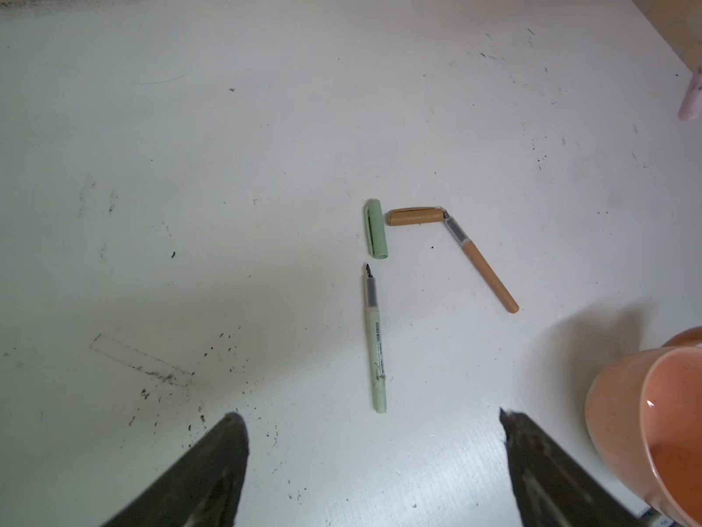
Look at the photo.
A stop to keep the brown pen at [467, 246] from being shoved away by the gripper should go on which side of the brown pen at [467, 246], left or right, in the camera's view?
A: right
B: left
A

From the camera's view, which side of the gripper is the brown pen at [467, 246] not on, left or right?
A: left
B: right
A

